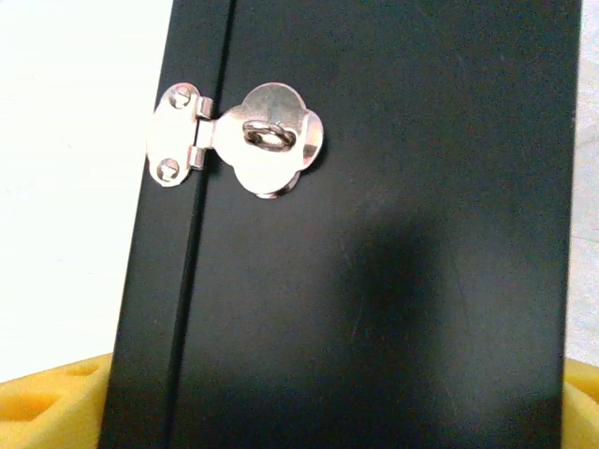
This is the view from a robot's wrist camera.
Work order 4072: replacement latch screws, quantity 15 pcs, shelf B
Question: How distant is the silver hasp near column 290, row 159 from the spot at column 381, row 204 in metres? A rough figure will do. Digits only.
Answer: 0.02

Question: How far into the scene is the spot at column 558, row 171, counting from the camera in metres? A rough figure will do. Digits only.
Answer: 0.06

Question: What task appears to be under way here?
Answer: Gripping a black box

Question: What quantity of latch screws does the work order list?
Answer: The work order lists 15 pcs of latch screws.

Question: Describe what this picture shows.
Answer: A close-up view of a black case with a shiny clover-shaped metal latch, with yellow gripper fingers on either side of it against a pale background.

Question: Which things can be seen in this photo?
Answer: A black box-like object, a silver metal latch with a ring, and yellow gripper fingers at the lower edges.

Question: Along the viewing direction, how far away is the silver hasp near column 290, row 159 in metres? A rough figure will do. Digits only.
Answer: 0.07

